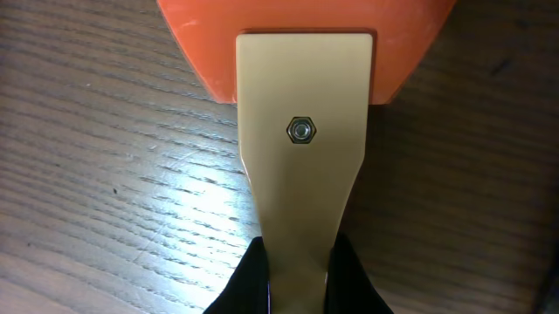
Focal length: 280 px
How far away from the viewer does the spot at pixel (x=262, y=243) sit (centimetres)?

8.1 cm.

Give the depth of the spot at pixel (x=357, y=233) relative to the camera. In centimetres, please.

9.7 cm.

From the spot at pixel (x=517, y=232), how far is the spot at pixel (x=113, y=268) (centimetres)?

14.6 cm.

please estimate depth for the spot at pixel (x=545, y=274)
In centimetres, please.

9.2 cm.

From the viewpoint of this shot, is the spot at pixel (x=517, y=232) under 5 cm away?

No.

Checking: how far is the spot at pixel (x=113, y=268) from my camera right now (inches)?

4.5 in.

